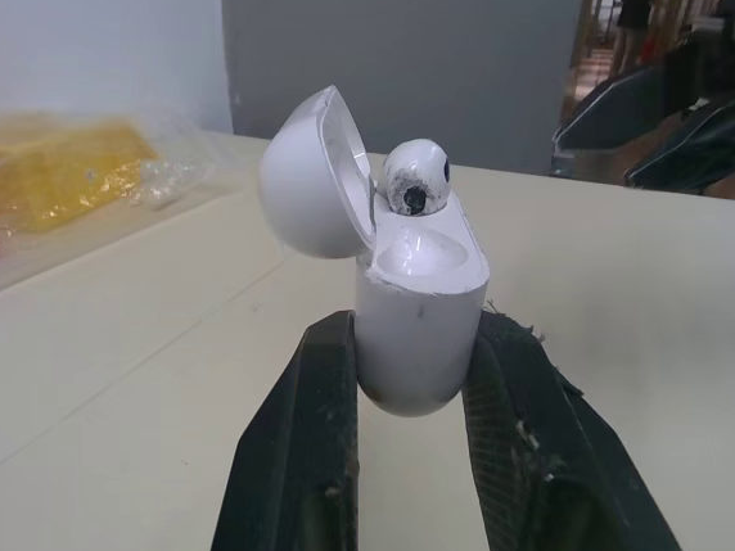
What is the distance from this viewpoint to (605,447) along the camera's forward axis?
62 millimetres

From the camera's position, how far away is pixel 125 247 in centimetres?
43.0

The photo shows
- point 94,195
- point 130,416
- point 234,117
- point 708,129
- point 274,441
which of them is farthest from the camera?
point 234,117

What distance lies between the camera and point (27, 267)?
0.39 m

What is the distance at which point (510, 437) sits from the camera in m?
0.06

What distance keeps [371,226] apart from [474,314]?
0.067ft

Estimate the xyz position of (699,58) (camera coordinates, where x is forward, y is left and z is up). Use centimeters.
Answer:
(19.4, -12.9, 8.4)

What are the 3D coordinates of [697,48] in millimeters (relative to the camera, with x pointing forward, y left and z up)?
(194, -128, 88)

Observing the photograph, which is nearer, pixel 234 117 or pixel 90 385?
pixel 90 385

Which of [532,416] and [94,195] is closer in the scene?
[532,416]

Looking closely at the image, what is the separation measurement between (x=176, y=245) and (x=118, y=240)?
0.181ft

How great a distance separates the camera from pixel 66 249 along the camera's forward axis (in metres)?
0.42

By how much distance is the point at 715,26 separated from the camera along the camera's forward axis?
18.8 cm

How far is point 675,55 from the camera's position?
0.656ft

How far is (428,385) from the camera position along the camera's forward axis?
8.1 centimetres

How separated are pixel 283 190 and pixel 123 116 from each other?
0.55 meters

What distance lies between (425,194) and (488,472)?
1.67 inches

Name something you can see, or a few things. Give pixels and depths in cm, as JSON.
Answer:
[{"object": "earbud case", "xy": [418, 321], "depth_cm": 7.4}]
